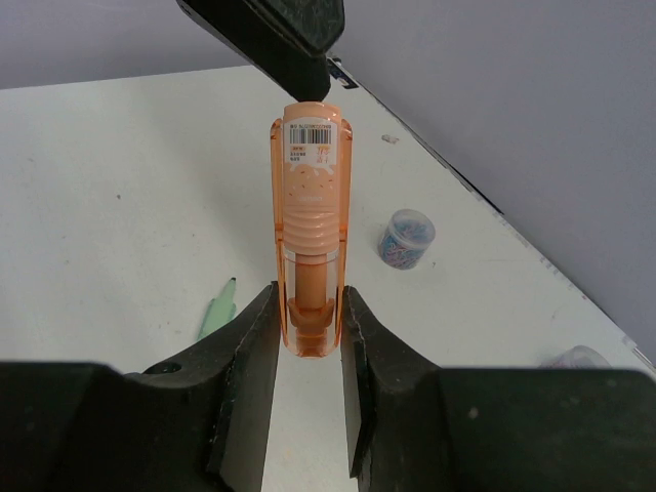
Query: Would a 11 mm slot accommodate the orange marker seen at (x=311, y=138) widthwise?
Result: No
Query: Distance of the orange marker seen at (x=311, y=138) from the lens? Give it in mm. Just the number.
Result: 124
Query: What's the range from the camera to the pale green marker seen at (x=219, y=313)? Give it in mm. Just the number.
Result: 417
